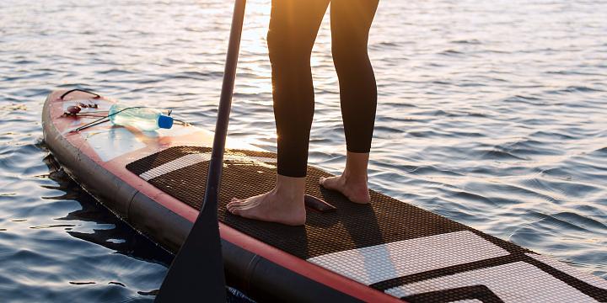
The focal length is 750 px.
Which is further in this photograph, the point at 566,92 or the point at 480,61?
the point at 480,61

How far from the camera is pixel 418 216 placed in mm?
3301

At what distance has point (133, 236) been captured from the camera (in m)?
3.76

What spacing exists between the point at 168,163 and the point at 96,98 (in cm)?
174

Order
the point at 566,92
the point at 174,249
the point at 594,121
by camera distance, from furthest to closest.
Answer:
the point at 566,92, the point at 594,121, the point at 174,249

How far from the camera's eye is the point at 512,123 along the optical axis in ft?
20.7

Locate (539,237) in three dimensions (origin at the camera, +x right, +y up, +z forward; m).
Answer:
(1.25, -0.46, 3.93)

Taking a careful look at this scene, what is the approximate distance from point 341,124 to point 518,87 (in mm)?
2601

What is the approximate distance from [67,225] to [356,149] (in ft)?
5.47

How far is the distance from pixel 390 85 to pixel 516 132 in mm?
2262

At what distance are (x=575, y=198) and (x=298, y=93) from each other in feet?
7.80

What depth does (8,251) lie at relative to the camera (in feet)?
11.8

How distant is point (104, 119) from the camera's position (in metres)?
4.69

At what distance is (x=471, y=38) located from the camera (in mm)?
11641

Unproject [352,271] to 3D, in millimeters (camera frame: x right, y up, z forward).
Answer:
(177, -432, 2682)

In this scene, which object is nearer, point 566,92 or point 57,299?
point 57,299

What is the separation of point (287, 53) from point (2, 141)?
3302 millimetres

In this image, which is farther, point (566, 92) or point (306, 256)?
point (566, 92)

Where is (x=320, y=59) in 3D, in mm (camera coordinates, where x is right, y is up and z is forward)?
(224, 1195, 9656)

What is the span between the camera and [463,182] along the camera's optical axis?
4781 mm

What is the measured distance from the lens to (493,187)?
4695mm

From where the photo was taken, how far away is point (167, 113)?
490cm

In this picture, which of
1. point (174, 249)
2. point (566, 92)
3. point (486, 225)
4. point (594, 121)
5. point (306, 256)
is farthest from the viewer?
point (566, 92)
